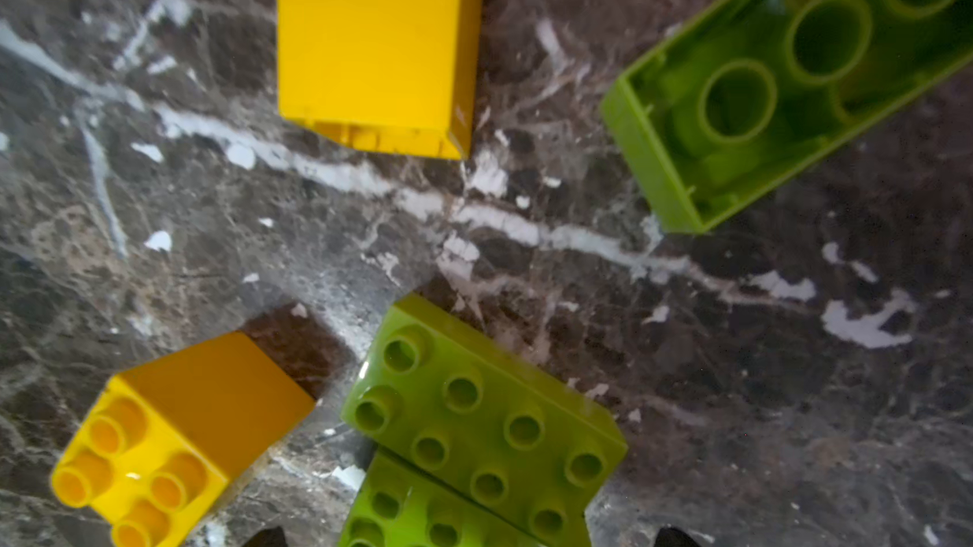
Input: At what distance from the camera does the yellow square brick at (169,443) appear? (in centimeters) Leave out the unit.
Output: 8.2
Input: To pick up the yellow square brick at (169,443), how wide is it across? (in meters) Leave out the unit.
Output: 0.032
